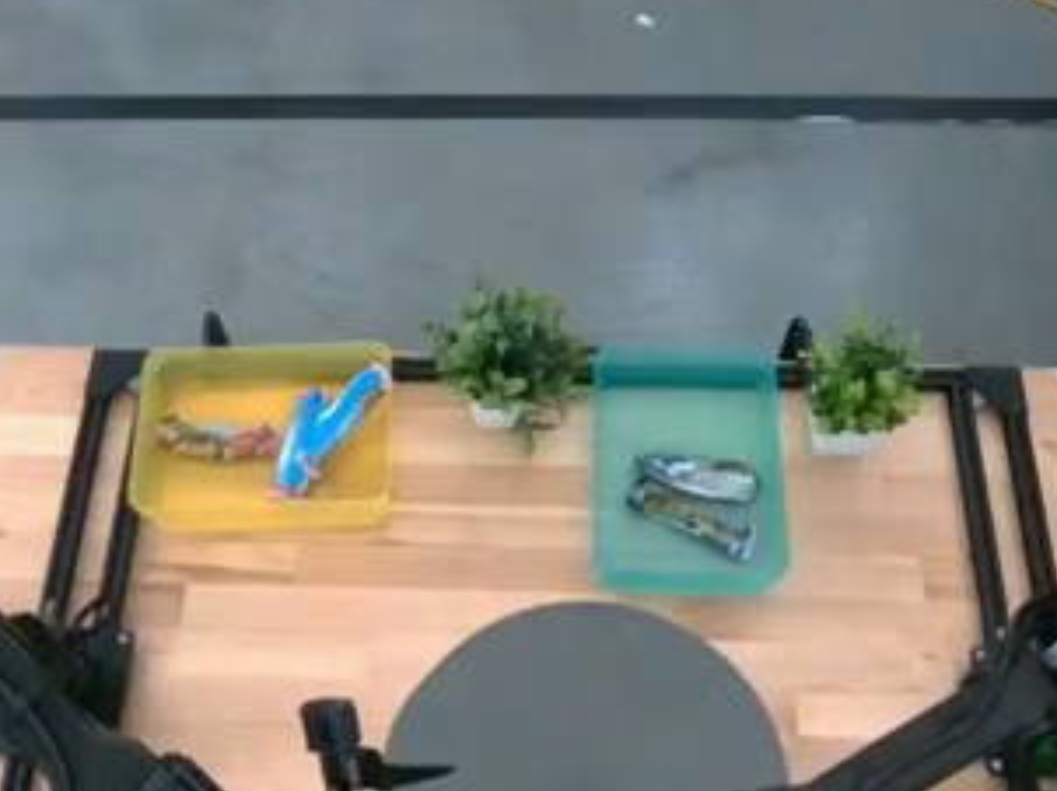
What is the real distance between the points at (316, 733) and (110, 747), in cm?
13.7
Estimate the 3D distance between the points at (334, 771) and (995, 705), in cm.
41.9
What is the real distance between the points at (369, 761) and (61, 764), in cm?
19.6
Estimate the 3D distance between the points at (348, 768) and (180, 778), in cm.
12.7
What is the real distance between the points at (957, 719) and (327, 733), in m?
0.392
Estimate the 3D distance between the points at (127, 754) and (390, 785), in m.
0.176
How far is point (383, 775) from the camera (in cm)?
74.1
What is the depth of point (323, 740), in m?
0.732
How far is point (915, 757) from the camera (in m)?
0.669
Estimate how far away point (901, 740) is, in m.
0.674
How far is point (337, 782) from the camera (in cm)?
74.9
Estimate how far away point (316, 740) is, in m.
0.742
